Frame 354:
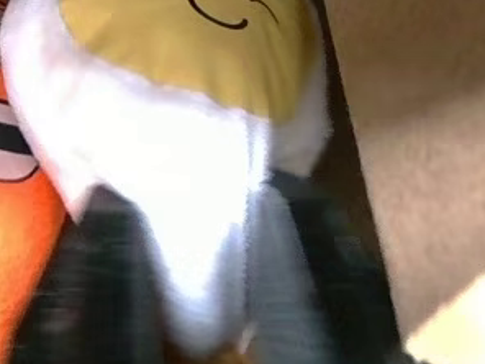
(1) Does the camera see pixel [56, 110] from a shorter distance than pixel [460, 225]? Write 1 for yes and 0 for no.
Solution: 0
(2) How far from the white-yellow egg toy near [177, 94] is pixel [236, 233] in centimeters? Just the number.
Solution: 2.1
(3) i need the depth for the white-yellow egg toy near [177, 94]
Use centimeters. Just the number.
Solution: 9.3
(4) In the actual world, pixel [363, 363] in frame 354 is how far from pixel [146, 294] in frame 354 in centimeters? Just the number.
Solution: 2.4
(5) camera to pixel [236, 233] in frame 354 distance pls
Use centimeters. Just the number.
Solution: 9.2
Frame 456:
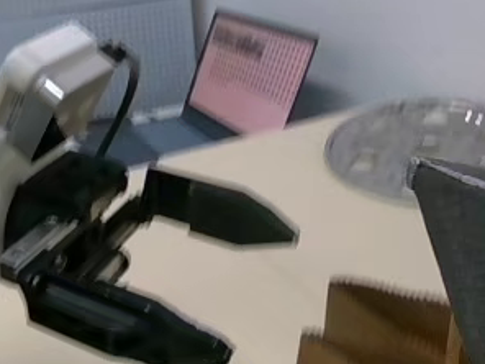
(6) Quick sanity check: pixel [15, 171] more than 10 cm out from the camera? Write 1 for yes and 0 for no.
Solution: 1
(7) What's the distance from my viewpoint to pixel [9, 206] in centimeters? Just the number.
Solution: 25.6
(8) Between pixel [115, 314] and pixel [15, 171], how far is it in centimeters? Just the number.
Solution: 7.3
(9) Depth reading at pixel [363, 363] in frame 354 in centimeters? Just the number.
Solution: 6.7
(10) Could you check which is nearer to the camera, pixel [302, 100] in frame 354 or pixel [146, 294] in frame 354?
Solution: pixel [146, 294] in frame 354
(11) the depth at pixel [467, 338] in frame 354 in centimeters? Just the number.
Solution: 7.0
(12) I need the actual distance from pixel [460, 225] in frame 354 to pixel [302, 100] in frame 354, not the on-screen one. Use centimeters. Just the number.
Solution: 4.6
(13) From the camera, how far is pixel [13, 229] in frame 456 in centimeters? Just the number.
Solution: 25.6
